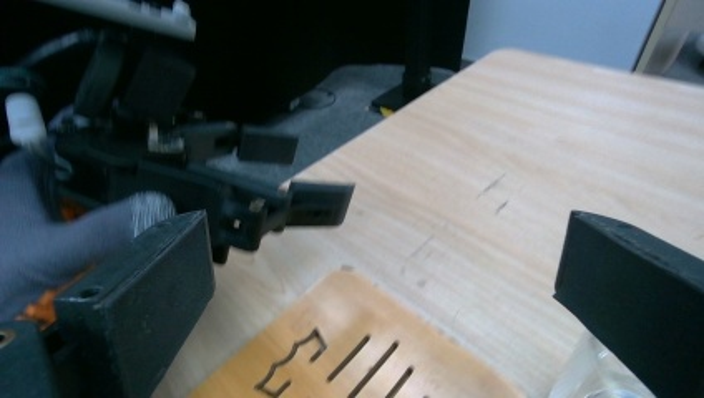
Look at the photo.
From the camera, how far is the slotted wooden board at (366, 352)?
~20.9 centimetres

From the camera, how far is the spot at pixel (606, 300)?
~7.4 centimetres

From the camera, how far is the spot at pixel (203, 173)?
~16.1 centimetres

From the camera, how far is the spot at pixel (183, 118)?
~21.3 centimetres

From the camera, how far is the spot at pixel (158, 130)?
~17.3 centimetres

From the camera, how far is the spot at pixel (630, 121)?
~36.1 centimetres

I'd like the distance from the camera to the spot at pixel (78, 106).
~14.5 centimetres

